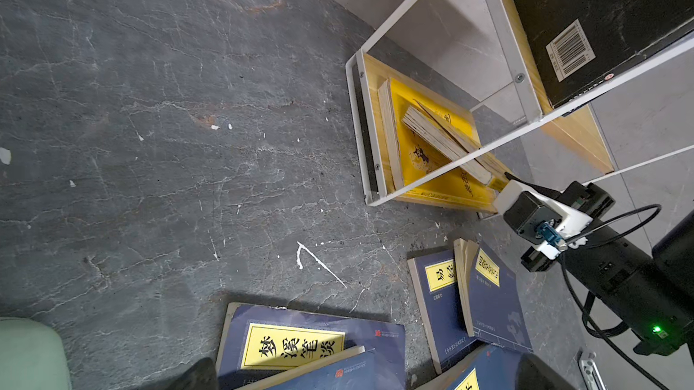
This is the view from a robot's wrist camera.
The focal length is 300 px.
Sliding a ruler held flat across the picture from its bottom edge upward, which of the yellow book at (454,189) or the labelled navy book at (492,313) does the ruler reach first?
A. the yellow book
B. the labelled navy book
B
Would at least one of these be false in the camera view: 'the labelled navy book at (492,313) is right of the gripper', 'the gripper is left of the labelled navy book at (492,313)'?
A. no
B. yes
A
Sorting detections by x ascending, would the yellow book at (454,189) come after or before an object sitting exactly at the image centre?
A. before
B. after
B
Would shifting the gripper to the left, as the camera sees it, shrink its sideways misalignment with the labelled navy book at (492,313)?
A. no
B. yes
A
